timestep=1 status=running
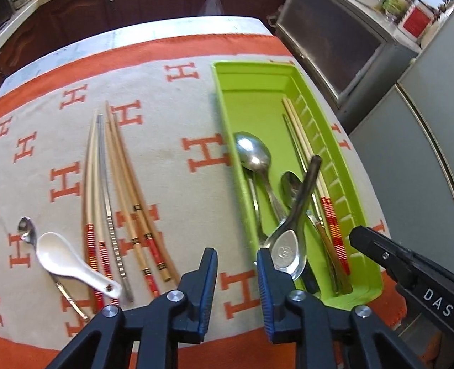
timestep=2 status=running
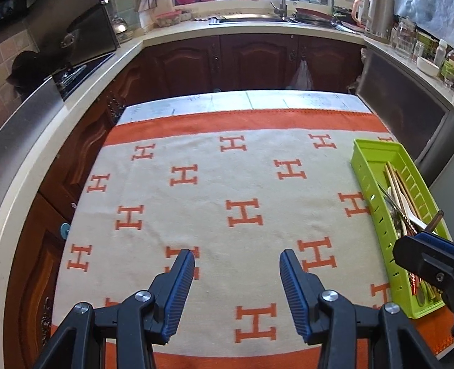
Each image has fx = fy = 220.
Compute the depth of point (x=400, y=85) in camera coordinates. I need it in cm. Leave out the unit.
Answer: 62.2
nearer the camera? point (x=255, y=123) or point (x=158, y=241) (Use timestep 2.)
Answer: point (x=158, y=241)
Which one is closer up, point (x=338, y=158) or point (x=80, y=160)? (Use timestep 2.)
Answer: point (x=338, y=158)
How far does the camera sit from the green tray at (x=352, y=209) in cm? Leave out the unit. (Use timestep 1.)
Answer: 19.7
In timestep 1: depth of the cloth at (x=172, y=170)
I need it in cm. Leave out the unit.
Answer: 22.8
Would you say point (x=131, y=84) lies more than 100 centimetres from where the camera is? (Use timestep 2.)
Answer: no
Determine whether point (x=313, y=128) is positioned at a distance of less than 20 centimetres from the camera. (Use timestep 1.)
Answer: no
